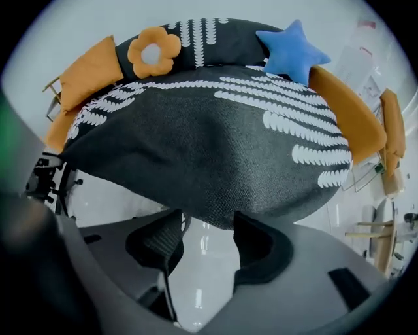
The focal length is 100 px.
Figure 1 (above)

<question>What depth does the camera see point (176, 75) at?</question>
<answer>313 mm</answer>
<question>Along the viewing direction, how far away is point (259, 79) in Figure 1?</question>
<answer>273 mm</answer>
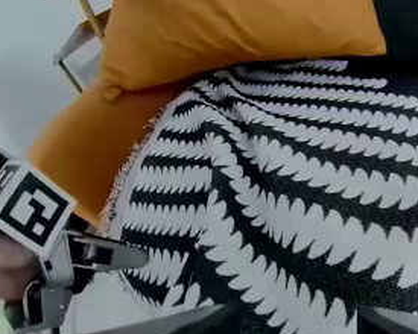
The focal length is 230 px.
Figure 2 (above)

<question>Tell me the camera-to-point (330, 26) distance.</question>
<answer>289 mm</answer>
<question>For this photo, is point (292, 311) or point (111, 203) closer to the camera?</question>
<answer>point (292, 311)</answer>
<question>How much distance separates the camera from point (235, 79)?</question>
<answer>567 mm</answer>
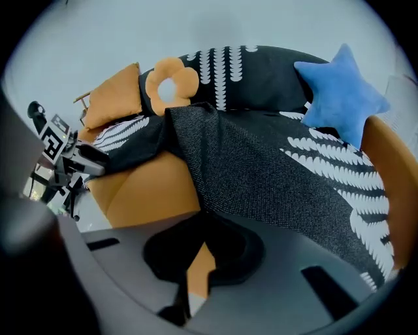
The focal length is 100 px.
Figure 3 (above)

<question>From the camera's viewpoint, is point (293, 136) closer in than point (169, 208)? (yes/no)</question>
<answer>no</answer>
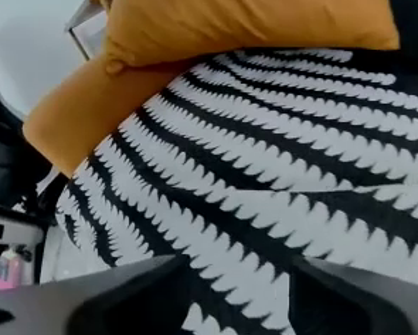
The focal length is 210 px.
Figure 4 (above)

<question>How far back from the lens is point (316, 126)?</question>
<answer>239 mm</answer>
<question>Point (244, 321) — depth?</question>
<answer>143 mm</answer>
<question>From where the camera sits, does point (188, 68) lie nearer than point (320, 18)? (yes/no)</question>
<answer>no</answer>
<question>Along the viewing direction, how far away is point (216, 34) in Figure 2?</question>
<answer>351 mm</answer>
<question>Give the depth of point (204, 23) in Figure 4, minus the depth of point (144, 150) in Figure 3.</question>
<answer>53 mm</answer>
